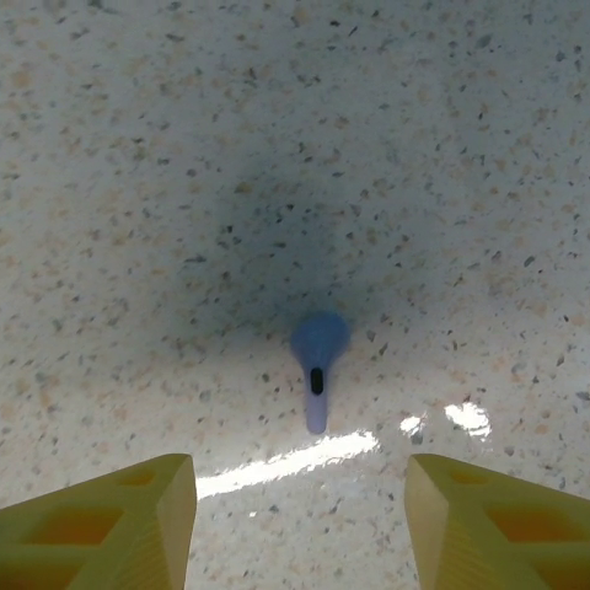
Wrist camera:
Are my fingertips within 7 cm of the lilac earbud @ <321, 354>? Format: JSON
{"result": true}
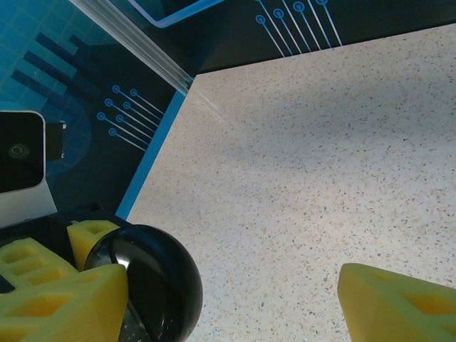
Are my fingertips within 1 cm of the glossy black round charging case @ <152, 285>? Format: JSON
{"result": false}
